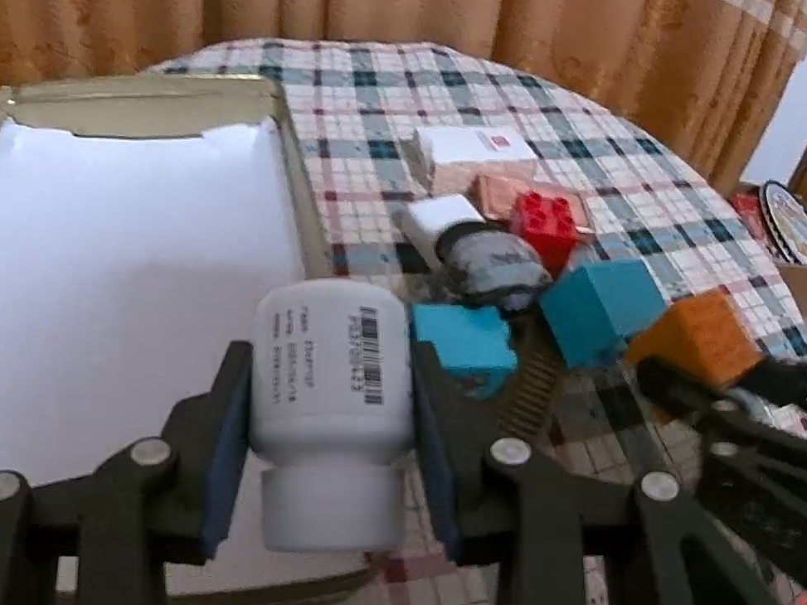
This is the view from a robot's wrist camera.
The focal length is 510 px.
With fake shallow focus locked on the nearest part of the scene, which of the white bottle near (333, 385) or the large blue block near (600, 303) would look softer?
The large blue block.
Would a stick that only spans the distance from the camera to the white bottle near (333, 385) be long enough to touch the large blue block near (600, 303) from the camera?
No.
